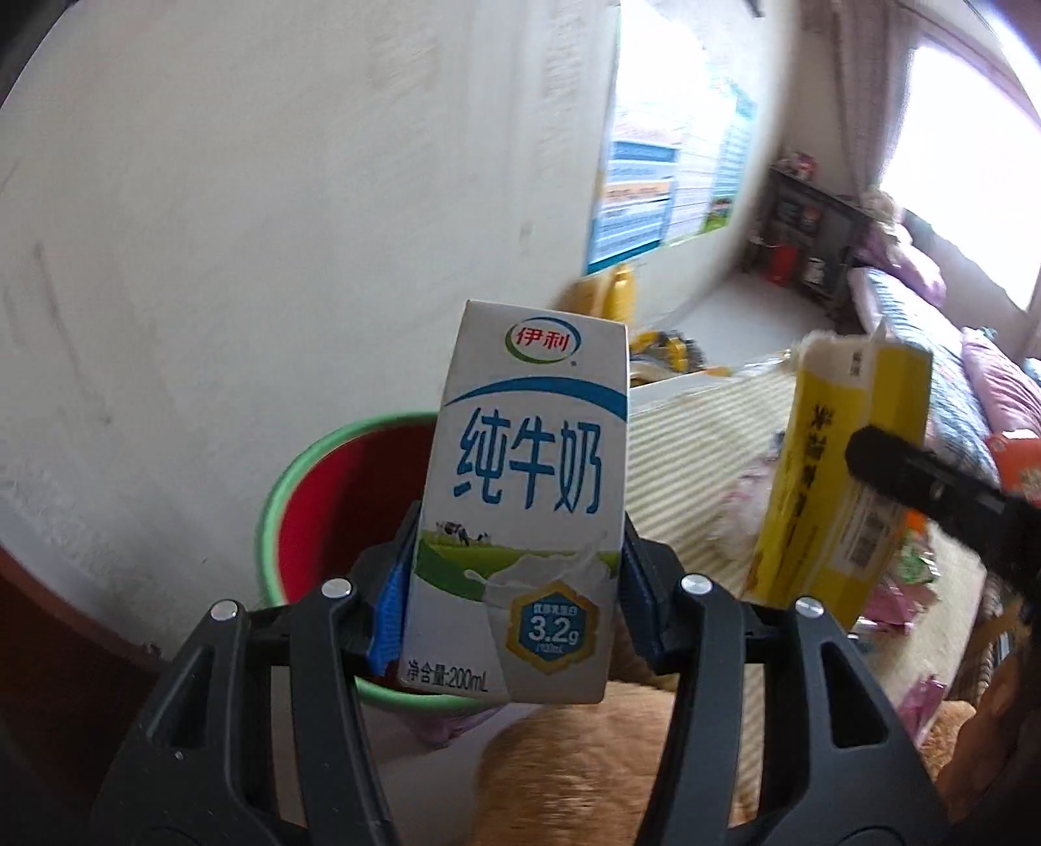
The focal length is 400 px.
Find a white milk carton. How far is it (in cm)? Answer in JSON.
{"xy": [514, 568], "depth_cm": 9.1}
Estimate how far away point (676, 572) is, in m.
0.083
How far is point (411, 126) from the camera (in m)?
0.332
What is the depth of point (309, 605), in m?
0.067
